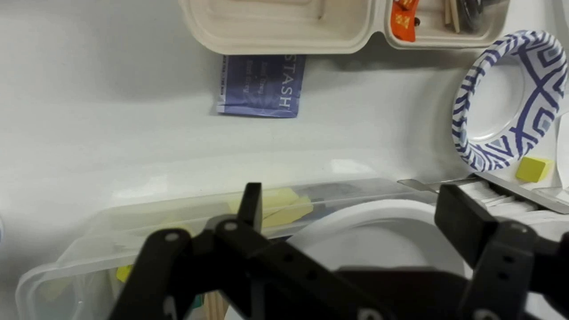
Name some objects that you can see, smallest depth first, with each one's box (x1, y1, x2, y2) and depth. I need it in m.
- white bowl: [288, 200, 466, 276], 0.257 m
- clear plastic bin: [16, 179, 436, 320], 0.265 m
- orange packet: [391, 0, 418, 42], 0.288 m
- purple tea packet: [217, 55, 306, 118], 0.291 m
- yellow block: [228, 188, 299, 217], 0.318 m
- patterned paper bowl: [452, 30, 568, 171], 0.355 m
- yellow block: [516, 156, 554, 182], 0.424 m

